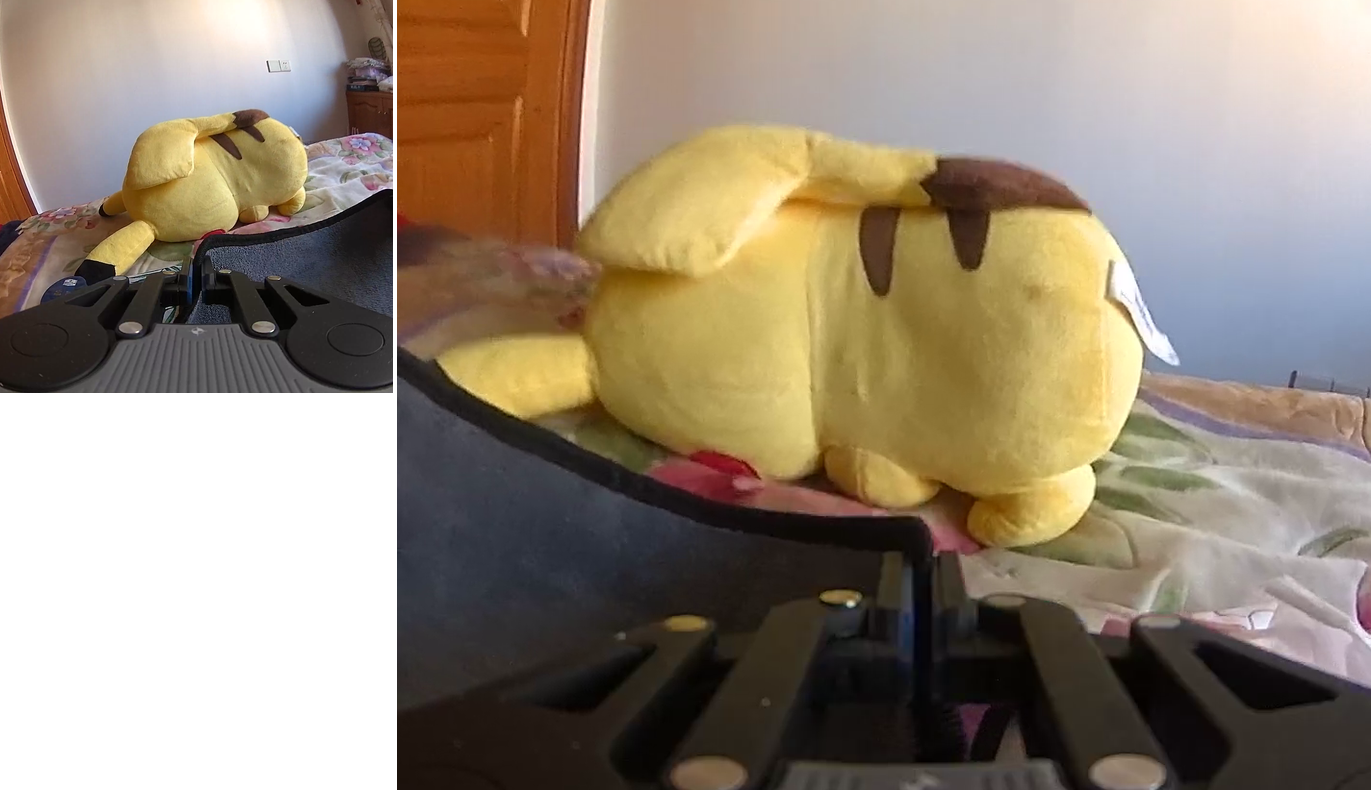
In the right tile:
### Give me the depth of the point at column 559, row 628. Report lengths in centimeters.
18cm

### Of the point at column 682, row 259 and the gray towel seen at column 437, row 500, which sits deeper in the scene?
the point at column 682, row 259

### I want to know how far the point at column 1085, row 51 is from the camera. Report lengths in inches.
48in

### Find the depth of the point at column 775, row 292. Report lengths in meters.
0.43m

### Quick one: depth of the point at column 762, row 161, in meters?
0.43m

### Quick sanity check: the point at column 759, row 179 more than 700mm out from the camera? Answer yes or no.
no

